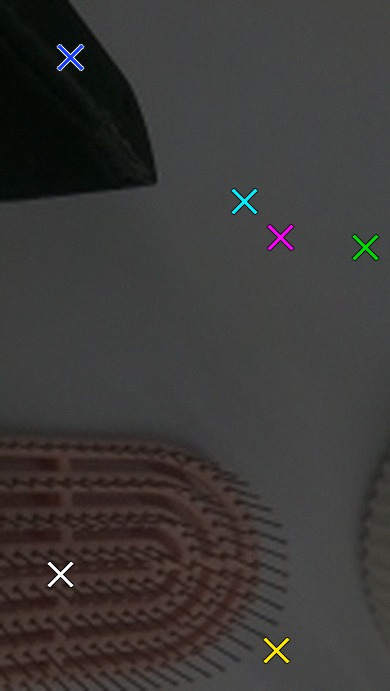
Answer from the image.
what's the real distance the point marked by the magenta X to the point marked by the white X 13.5cm
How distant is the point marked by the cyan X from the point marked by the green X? 5.6cm
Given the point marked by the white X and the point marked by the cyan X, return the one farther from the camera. The point marked by the cyan X
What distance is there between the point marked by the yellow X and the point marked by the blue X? 21.8cm
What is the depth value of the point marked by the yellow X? 23.9cm
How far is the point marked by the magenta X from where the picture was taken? 25.3cm
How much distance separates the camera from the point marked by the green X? 27.3cm
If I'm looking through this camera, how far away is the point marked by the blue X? 7.3cm
